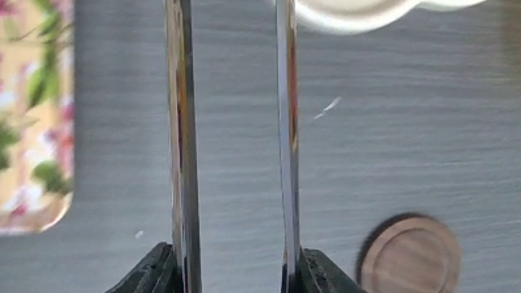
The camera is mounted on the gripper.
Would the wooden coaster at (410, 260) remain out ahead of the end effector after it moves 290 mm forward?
No
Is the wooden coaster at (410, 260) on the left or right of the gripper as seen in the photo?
Right
